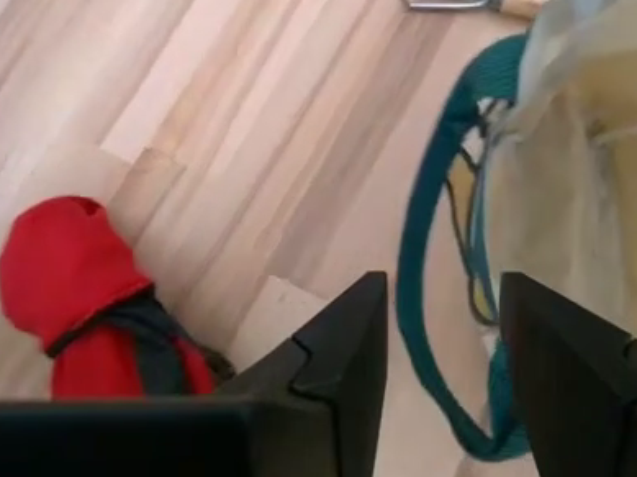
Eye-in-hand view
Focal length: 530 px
[request] To bring the wooden handle at (523, 0) and the gripper together by moving only the gripper, which way should it go in the camera view: left or right?
[reply] Right
[request] Which side, left or right, should the arm veer to avoid clipping the wooden handle at (523, 0)?
[reply] Left
